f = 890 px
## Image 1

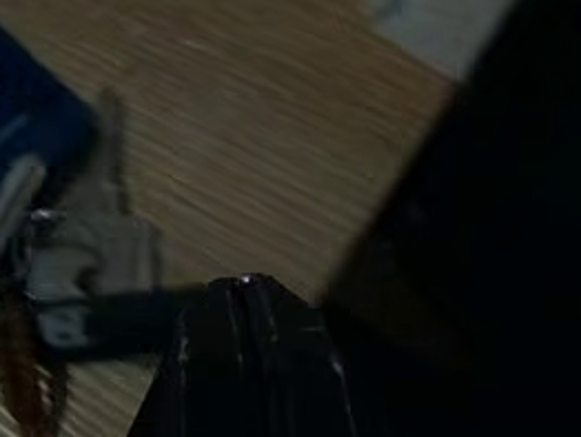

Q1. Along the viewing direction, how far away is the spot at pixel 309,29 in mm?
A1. ~200 mm

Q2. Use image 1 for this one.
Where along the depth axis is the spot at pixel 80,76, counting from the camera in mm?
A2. ~202 mm

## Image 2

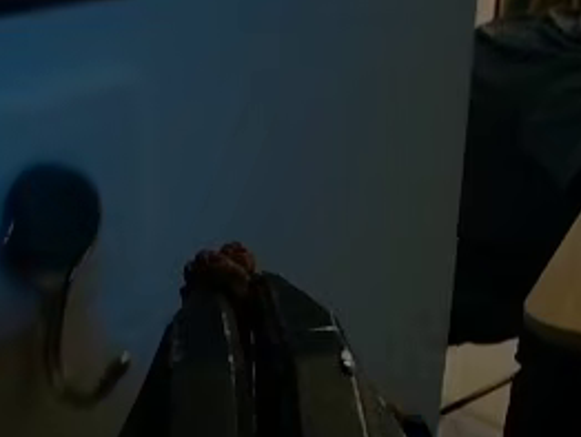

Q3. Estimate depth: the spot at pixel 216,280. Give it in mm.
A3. ~113 mm

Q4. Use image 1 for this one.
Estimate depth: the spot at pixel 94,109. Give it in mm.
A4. ~197 mm

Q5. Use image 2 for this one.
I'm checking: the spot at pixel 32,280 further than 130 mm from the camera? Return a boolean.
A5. True

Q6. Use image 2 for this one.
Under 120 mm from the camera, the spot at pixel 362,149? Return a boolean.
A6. False

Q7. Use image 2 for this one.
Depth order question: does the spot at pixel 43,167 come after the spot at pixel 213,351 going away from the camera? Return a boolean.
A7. True

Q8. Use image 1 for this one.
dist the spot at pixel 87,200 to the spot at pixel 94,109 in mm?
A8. ~23 mm

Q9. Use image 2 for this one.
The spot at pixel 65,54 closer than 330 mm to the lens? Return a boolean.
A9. True

